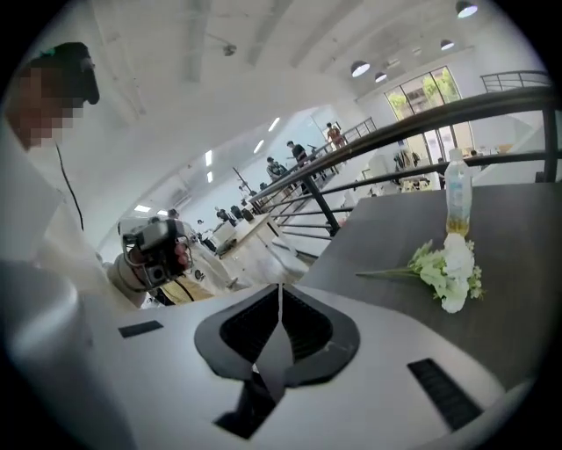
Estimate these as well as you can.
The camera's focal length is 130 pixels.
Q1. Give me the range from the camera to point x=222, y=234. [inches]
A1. Approximately 76.3 in

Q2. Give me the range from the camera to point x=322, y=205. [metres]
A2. Approximately 1.054 m

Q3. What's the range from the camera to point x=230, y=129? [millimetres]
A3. Approximately 2172 mm

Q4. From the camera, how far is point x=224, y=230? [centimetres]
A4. Approximately 198.3 cm

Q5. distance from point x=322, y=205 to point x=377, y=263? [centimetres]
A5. Approximately 78.1 cm

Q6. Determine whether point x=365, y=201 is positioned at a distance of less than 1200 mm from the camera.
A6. Yes

